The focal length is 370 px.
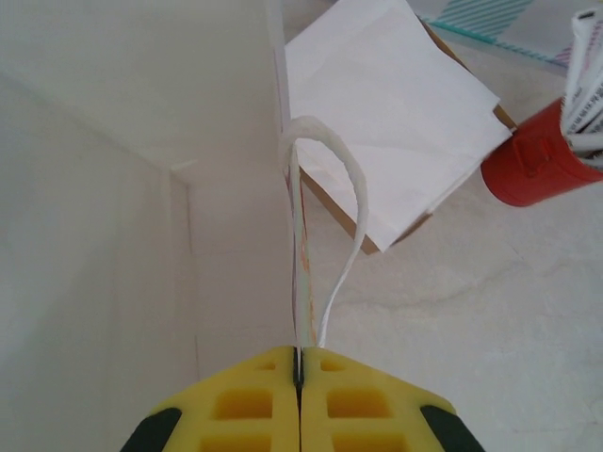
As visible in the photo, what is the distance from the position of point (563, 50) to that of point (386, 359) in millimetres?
472

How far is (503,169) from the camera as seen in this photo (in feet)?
1.333

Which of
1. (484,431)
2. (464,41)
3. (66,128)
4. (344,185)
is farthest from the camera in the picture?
(464,41)

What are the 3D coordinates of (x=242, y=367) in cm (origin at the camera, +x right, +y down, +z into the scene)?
(-1.1, 2.9, 7.7)

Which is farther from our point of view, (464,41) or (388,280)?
(464,41)

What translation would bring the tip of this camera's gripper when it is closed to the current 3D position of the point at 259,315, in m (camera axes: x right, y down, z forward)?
(-0.034, 0.044, 0.239)

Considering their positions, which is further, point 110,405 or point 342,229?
point 342,229

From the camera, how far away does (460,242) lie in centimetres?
42.0

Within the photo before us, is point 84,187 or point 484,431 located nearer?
point 84,187

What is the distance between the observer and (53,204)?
196 millimetres

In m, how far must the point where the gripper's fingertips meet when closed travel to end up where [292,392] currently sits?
0.026

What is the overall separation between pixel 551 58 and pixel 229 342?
0.561 meters

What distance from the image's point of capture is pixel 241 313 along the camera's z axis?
0.331 metres

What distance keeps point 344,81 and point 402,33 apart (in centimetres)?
9.4

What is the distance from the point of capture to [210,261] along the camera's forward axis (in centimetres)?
33.9

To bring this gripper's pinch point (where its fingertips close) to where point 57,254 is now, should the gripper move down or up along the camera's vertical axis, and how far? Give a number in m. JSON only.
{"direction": "up", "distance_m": 0.021}

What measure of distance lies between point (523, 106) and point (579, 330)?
28.1cm

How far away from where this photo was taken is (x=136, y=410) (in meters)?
0.233

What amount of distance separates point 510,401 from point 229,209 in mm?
358

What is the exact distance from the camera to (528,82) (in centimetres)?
48.1

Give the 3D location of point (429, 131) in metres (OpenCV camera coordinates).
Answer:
(0.134, -0.097, 0.373)

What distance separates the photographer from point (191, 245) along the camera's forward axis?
0.339 m

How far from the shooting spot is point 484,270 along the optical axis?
418 millimetres

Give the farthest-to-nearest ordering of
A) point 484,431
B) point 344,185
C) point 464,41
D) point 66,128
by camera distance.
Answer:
point 464,41 > point 484,431 > point 344,185 > point 66,128

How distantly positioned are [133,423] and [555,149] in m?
0.408

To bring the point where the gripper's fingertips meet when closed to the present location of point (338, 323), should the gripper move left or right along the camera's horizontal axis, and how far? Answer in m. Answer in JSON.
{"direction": "right", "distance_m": 0.043}

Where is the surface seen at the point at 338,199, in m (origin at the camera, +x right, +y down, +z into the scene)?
(0.039, -0.026, 0.341)
